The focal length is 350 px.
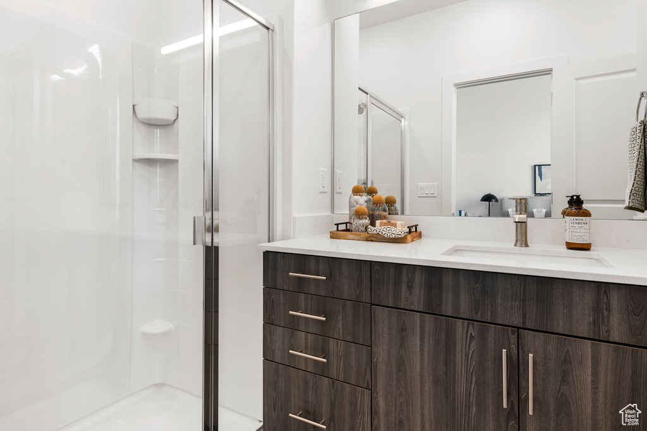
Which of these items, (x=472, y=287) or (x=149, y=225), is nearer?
(x=472, y=287)

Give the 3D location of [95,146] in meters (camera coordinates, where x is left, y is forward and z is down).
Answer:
(0.81, 1.26, -0.25)

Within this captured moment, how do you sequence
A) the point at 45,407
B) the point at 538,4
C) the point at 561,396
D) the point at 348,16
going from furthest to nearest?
the point at 348,16 → the point at 538,4 → the point at 45,407 → the point at 561,396

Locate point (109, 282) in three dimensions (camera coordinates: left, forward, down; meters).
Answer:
(0.82, 1.35, 0.26)

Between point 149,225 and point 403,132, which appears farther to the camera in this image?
point 403,132

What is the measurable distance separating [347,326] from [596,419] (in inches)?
28.3

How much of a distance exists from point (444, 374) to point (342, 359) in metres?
0.36

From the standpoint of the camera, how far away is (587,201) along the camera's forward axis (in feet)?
4.53

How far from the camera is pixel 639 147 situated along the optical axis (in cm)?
122

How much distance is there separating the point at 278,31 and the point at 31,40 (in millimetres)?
969

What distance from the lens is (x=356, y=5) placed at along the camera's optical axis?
74.1 inches

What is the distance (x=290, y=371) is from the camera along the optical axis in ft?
4.49

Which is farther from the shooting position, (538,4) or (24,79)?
(538,4)

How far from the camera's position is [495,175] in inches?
61.0

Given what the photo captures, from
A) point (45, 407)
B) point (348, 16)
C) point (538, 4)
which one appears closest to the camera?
point (45, 407)

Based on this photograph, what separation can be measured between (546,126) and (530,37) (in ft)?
1.26

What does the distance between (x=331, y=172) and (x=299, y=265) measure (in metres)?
0.76

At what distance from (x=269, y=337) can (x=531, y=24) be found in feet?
5.54

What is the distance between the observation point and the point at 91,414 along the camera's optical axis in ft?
4.19

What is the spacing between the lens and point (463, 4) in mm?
1619

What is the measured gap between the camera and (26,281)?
3.67 feet

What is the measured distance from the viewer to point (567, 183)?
55.5 inches

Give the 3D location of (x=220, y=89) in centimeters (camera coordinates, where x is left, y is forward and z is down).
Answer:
(42, 144, -52)
